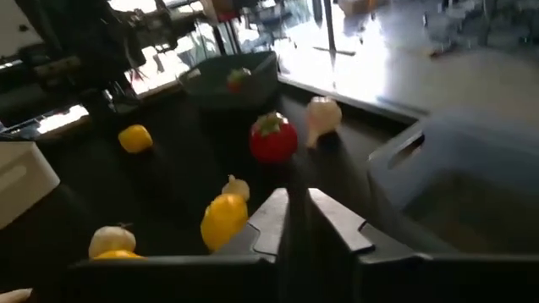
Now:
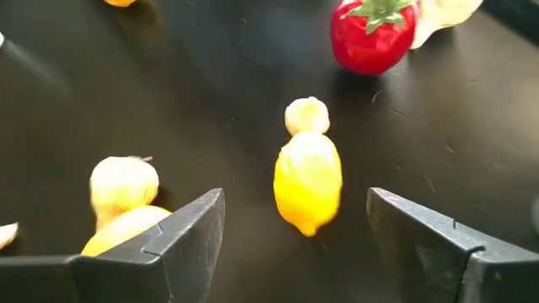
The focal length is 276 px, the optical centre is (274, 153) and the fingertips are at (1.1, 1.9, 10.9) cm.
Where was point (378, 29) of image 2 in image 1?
[268, 136]
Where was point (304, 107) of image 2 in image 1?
[231, 183]
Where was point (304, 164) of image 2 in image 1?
[218, 209]
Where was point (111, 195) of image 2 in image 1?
[100, 246]
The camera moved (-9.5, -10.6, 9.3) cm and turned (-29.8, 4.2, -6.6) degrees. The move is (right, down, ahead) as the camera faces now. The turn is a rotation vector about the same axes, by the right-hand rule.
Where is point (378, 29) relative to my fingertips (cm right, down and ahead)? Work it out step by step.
In image 1: (268, 136)
Lens distortion: small
With the camera's turn undone = (268, 136) rotated by (29.8, -4.2, 6.6) degrees = (256, -31)
Parallax in x = 256 - 378 = -122 px
Pixels from centre = 256 - 274 = -18 px
Depth = (focal length * move right - pixels from centre * move ahead) / parallax = (276 * (-9.5) - (-18) * 9.3) / (-122) = (-2622 - (-167.4)) / (-122) = -2454.6 / (-122) = 20.1 cm
Right of the camera = (x - centre x) * depth / focal length = (378 - 274) * 20.1 / 276 = 7.6 cm
Down from the camera = (y - centre y) * depth / focal length = (29 - 153) * 20.1 / 276 = -9.0 cm
Offset = (right, down, depth) - fingertips = (7.6, -9.0, 20.1) - (1.1, 1.9, 10.9) = (6.5, -10.9, 9.2) cm
Between the fingers? no
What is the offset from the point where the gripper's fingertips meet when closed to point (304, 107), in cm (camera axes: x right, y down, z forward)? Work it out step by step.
In image 1: (231, 183)
Lens distortion: small
With the camera's turn undone = (231, 183) rotated by (29.8, -4.2, 6.6) degrees = (210, 25)
Parallax in x = 210 - 304 = -94 px
Pixels from centre = 210 - 274 = -64 px
Depth = (focal length * move right - pixels from centre * move ahead) / parallax = (276 * (-9.5) - (-64) * 9.3) / (-94) = (-2622 - (-595.2)) / (-94) = -2026.8 / (-94) = 21.6 cm
Right of the camera = (x - centre x) * depth / focal length = (304 - 274) * 21.6 / 276 = 2.3 cm
Down from the camera = (y - centre y) * depth / focal length = (107 - 153) * 21.6 / 276 = -3.6 cm
Offset = (right, down, depth) - fingertips = (2.3, -3.6, 21.6) - (1.1, 1.9, 10.9) = (1.2, -5.5, 10.7) cm
Between the fingers? no
